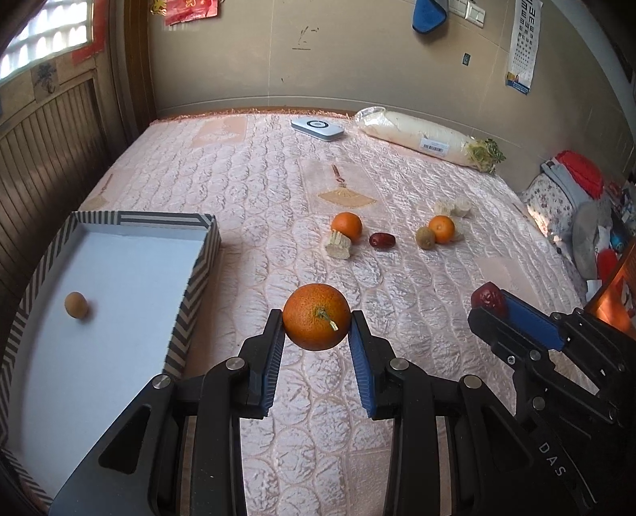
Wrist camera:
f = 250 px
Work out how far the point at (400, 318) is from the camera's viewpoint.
213 mm.
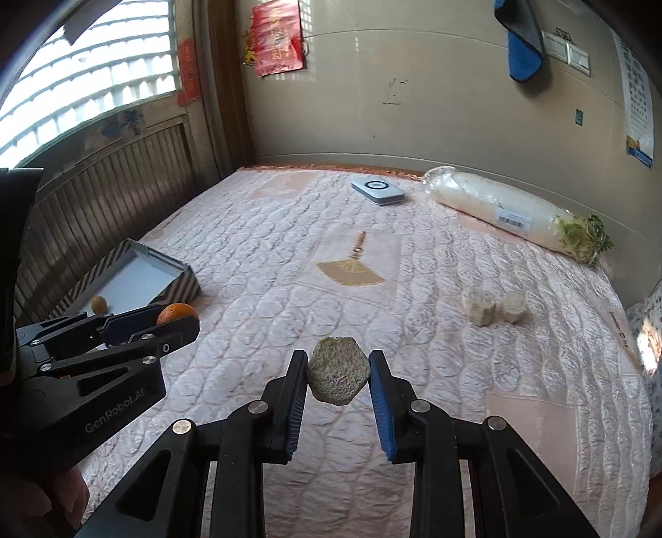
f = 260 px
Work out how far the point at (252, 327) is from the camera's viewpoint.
227 mm.
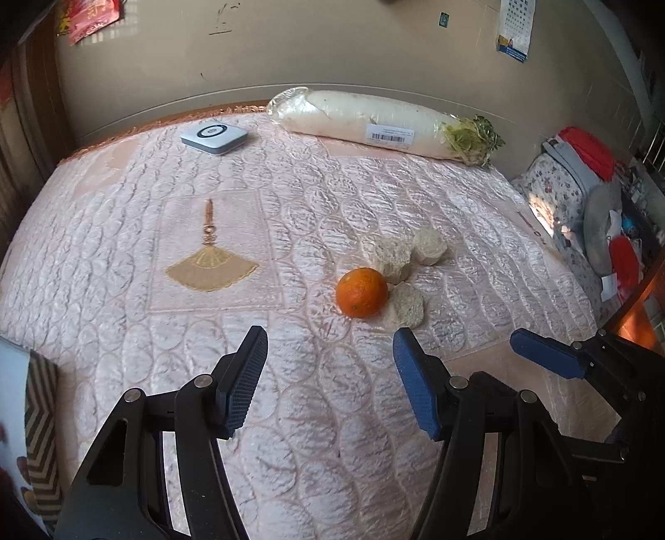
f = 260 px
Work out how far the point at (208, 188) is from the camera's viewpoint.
236 mm.
